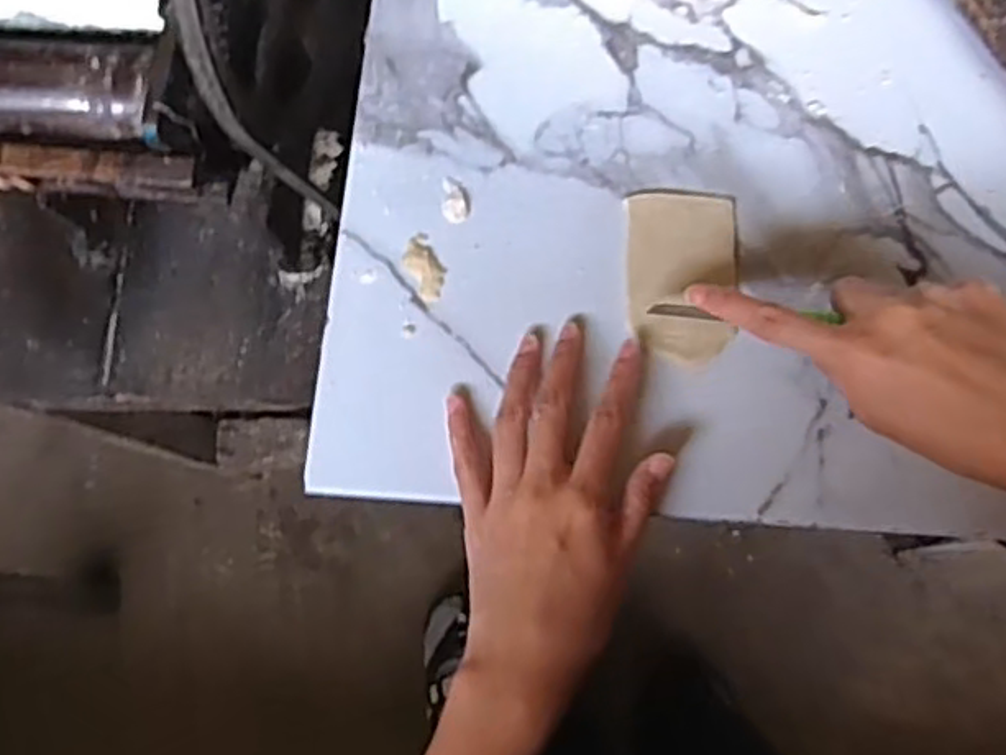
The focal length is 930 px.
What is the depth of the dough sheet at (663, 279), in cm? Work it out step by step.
Opposite edges: (684, 192), (684, 365)
Actual size ~ 8.8 cm
Size in the image = 365 - 192 = 173 px
Distance from the camera = focal length * actual size / size in the image = 930 * 8.8 / 173 = 47.3 cm
